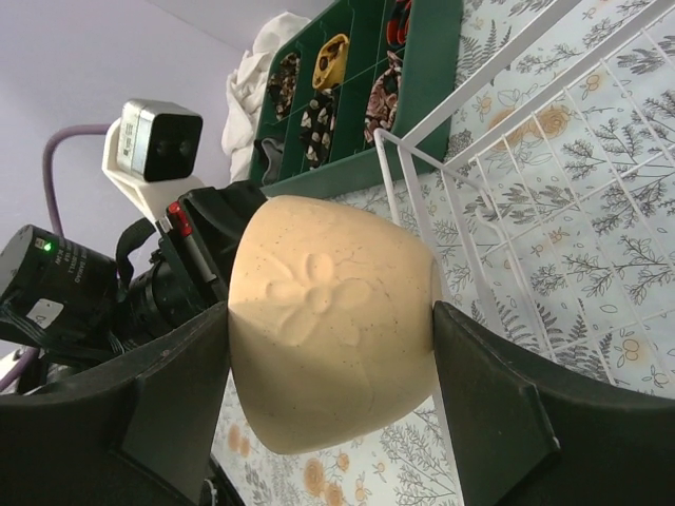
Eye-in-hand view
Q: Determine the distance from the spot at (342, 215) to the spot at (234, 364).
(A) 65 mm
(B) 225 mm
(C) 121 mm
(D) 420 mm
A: A
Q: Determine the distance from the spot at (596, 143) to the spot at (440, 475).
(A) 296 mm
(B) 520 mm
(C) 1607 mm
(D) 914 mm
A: A
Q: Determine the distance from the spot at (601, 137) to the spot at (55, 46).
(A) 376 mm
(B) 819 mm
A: B
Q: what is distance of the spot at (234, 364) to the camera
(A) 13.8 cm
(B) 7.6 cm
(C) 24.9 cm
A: A
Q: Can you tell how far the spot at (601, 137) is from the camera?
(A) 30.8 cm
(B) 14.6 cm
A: A
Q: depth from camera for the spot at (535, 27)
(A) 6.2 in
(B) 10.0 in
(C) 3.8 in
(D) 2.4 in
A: B
